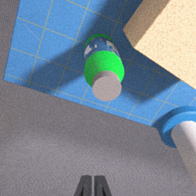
Moving straight along its axis, the tool tip reaches the level of the bottle seen at (103, 67) after 5.5 in.
The sideways and vertical offset from the gripper's axis to the bottle seen at (103, 67) is 0.4 in to the right and 0.3 in up.
